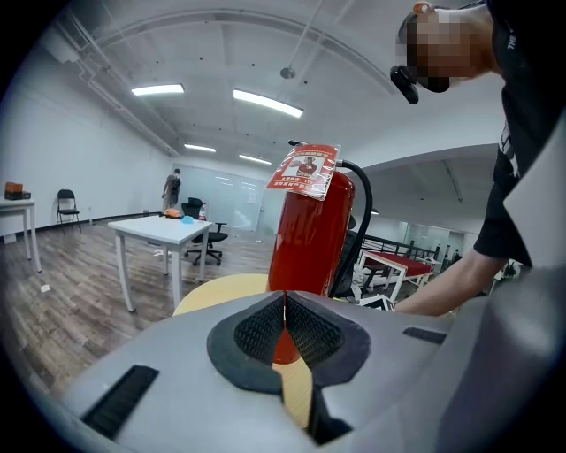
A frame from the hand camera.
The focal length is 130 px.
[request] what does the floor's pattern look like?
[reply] greyish-brown wood planks
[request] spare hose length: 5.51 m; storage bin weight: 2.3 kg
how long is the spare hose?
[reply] 5.51 m
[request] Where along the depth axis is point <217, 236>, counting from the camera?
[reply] 214 cm
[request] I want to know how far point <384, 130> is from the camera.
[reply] 164 cm
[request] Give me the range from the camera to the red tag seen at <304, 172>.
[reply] 21 cm
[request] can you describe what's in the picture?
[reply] a fisheye view from a gripper shows a red fire extinguisher standing in front of it, with a person leaning in on the right and white tables and chairs in the room behind.
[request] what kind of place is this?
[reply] it's a large indoor room with white walls, desks and chairs, like an office or workshop.
